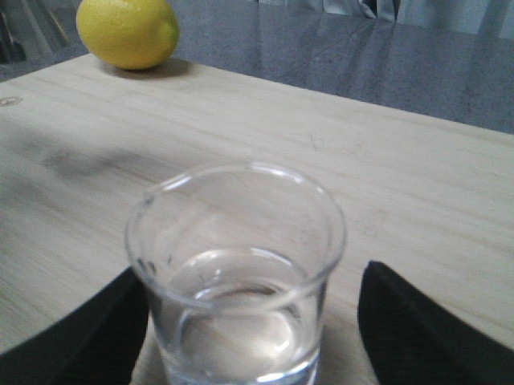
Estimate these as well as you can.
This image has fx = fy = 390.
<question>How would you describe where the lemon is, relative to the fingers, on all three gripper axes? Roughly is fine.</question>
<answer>9 cm to the left / 7 cm up / 22 cm forward</answer>
